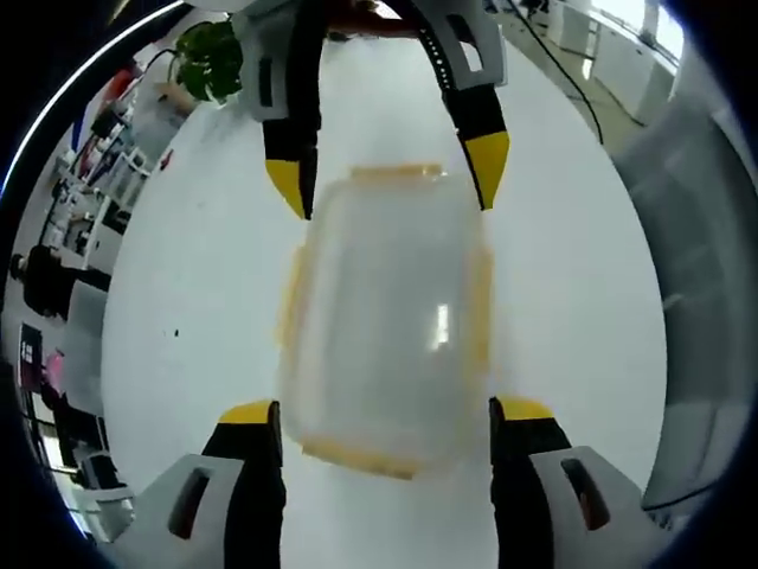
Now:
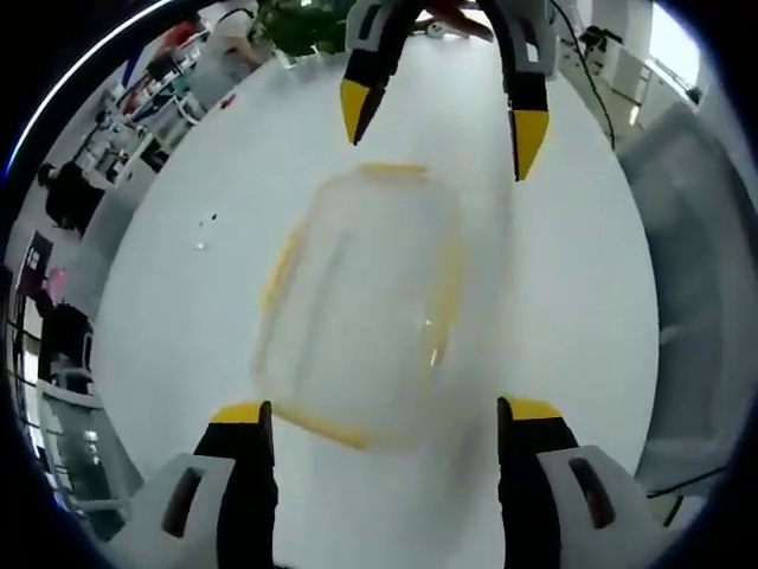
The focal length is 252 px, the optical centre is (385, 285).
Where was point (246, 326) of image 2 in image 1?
hidden
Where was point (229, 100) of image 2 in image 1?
[167, 158]
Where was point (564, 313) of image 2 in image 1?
[569, 409]
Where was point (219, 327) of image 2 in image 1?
hidden
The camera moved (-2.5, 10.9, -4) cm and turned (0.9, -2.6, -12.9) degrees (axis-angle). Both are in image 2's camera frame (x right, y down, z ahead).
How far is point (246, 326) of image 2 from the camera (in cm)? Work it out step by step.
In image 1: hidden, so can't triangulate
Depth ≈ 23.0 cm
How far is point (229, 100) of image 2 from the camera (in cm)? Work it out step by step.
In image 1: (167, 158)
Lens distortion: too large to triangulate
Depth ≈ 58.6 cm
